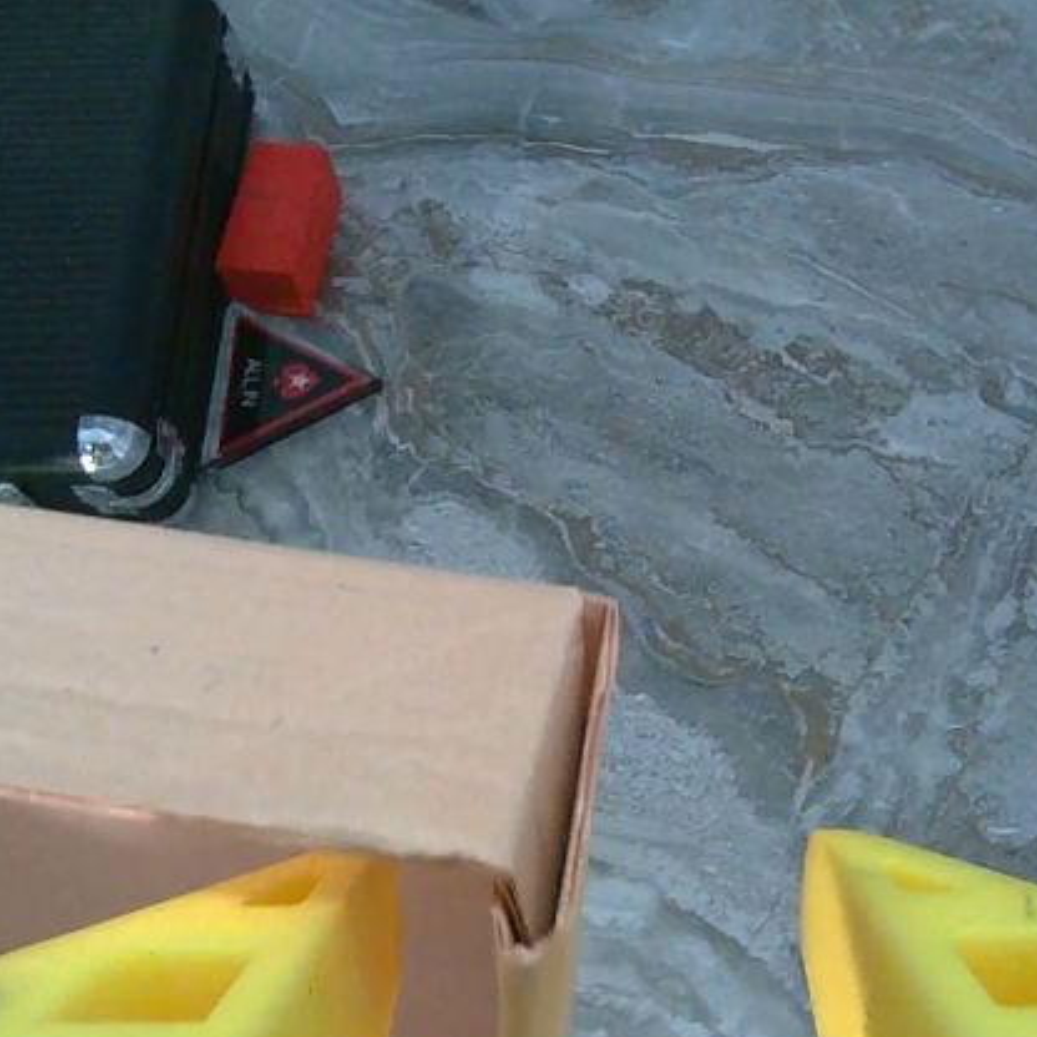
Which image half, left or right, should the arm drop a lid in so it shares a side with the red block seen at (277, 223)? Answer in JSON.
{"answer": "left"}

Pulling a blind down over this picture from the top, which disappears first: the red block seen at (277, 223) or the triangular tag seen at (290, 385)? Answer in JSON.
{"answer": "the red block"}

